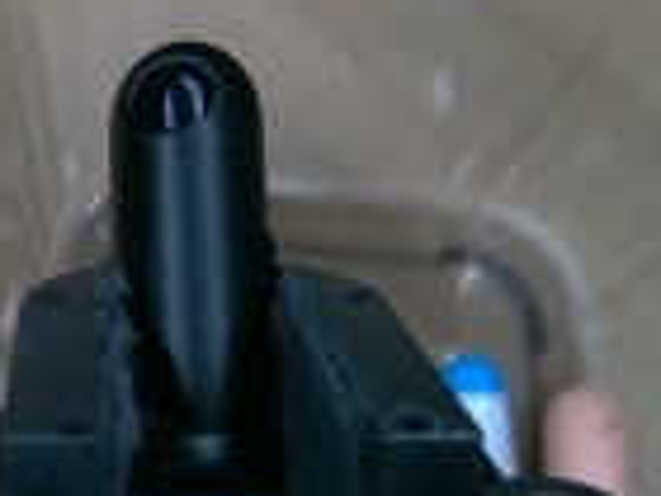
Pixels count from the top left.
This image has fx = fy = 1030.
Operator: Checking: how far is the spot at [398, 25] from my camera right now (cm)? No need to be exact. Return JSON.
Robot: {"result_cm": 22}
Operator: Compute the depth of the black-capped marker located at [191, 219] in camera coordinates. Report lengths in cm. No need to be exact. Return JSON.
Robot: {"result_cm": 11}
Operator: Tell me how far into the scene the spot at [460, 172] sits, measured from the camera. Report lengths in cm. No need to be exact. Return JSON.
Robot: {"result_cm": 26}
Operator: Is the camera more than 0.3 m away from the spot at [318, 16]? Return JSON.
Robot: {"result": false}
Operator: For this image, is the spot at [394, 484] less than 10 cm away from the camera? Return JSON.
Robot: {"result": true}
